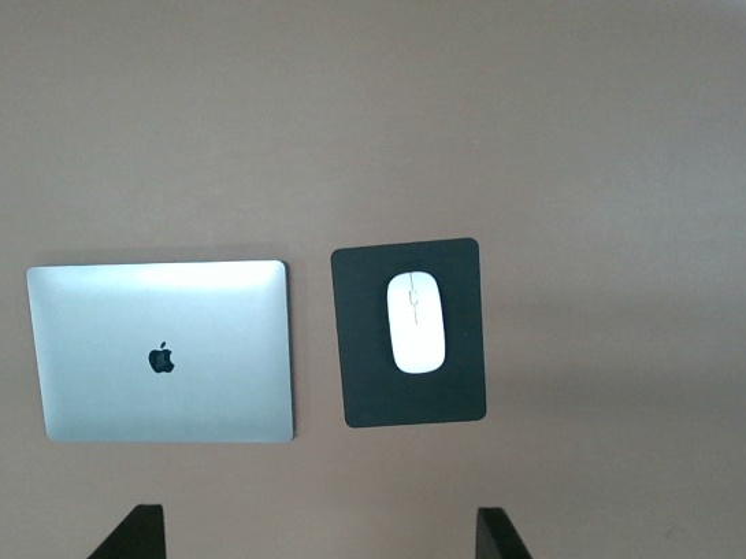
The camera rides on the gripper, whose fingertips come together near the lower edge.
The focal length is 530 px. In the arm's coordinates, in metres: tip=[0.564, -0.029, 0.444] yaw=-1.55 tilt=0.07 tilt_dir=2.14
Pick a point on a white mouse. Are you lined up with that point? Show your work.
White mouse: at (416, 322)
Going straight down, the gripper lands at: (367, 340)
Offset right in the picture ≈ 0.055 m
Offset up in the picture ≈ 0.022 m
Picture right, in the arm's axes = (cos(yaw), sin(yaw)) = (cos(-1.55), sin(-1.55)) = (0.021, -1.000)
Picture up, in the arm's axes = (-sin(yaw), cos(yaw)) = (1.000, 0.021)
Move = offset right × picture right + offset up × picture up = 0.055 × (0.021, -1.000) + 0.022 × (1.000, 0.021) = (0.023, -0.055) m
Target = tip + move = (0.564, -0.029) + (0.023, -0.055) = (0.587, -0.084) m
Length of the move = √(0.023² + (-0.055)²) = 0.060 m
Lined up (within 0.02 m)? 0.060 ≥ 0.02, so no
